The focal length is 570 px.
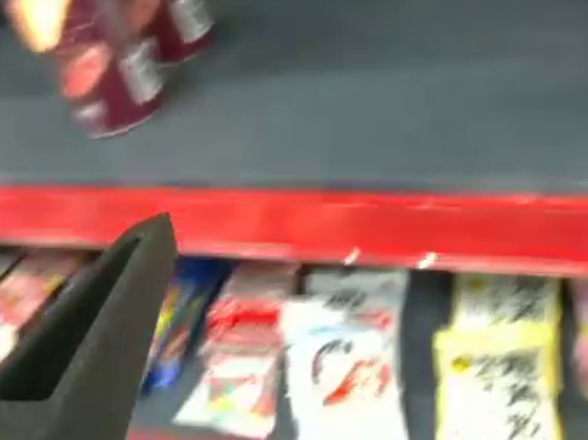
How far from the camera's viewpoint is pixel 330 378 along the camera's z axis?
0.72 m

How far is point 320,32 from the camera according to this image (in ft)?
1.60

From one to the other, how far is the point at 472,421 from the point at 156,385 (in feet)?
1.39

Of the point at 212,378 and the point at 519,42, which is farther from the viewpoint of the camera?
the point at 212,378

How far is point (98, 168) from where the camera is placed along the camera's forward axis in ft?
1.40

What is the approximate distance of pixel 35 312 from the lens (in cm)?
92.5

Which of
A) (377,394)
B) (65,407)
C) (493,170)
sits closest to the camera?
(65,407)

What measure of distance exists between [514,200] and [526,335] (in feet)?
1.40

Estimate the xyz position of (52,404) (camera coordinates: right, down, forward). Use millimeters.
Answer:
(-32, 25, 77)

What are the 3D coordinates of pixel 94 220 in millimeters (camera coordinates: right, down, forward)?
(-138, 1, 411)

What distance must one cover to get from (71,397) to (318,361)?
67.9 cm

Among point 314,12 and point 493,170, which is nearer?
point 493,170

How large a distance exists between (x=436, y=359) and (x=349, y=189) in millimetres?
448

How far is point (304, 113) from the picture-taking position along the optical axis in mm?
404

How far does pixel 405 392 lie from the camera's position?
70.9 cm

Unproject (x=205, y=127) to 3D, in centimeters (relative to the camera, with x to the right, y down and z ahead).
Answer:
(-6.3, -6.7, 42.6)

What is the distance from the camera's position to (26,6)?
384mm

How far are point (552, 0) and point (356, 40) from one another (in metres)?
0.16

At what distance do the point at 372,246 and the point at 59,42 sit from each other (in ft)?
0.81

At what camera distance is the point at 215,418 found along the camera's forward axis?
2.391ft

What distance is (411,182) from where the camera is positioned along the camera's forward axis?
0.33m

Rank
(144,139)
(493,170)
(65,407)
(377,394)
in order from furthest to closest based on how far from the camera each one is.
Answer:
(377,394) → (144,139) → (493,170) → (65,407)

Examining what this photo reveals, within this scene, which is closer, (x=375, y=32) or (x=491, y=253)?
(x=491, y=253)
